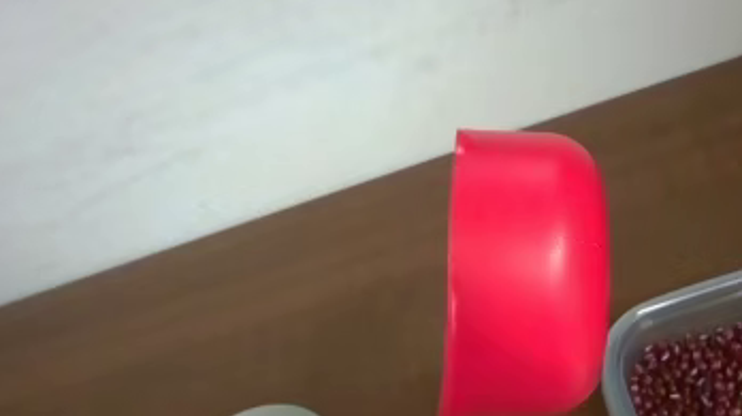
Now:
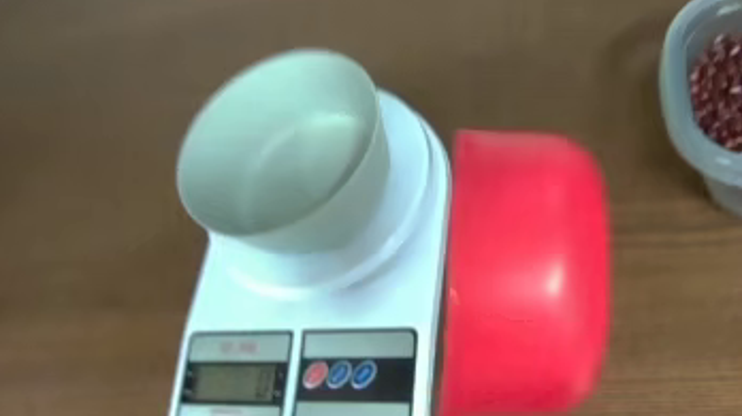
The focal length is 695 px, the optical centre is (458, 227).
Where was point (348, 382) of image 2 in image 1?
out of view
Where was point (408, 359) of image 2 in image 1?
out of view
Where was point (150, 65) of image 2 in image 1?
[95, 415]
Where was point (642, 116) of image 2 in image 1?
out of view
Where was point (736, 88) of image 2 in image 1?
[675, 394]
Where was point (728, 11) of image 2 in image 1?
[652, 324]
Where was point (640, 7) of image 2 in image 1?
hidden
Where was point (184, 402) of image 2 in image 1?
out of view
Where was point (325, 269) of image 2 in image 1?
out of view
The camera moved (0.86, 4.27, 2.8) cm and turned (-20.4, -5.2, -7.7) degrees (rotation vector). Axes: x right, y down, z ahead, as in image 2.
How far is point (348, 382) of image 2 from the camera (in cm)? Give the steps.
Same point in image 1: out of view, so can't triangulate
Depth ≈ 36.5 cm
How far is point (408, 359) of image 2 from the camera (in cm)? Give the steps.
Same point in image 1: out of view, so can't triangulate
Depth ≈ 36.0 cm
